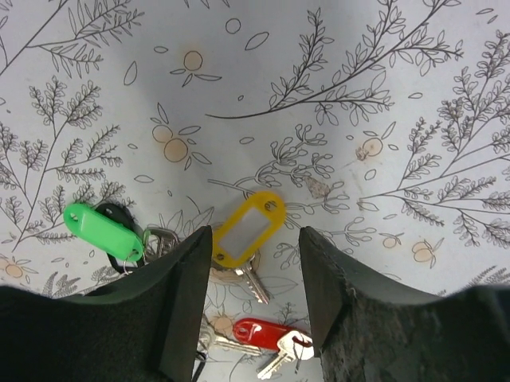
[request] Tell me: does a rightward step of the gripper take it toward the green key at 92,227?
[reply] no
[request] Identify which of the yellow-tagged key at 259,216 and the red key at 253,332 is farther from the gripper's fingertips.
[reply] red key
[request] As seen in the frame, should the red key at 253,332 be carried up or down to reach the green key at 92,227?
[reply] up
